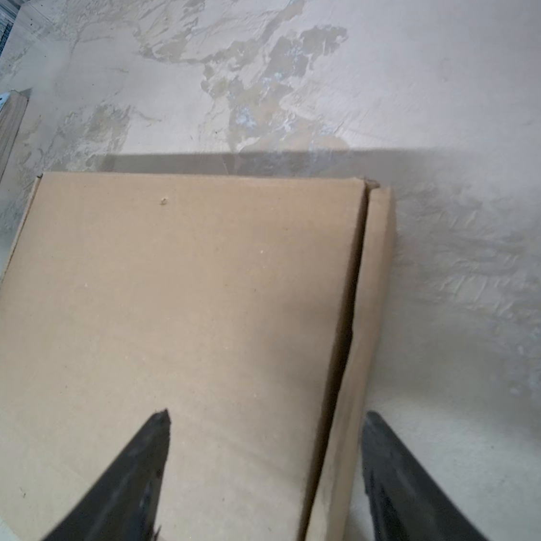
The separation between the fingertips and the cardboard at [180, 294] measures 9.2 centimetres.
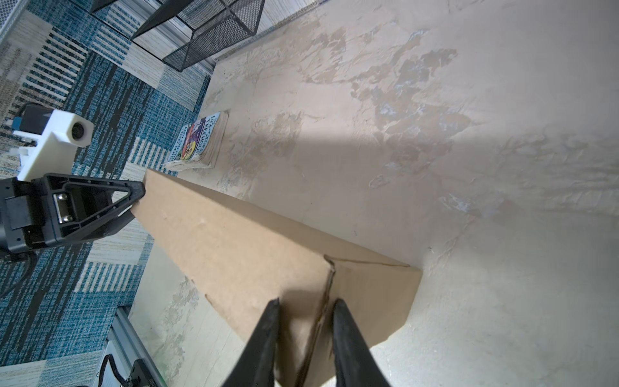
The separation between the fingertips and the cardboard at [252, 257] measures 3.9 centimetres.
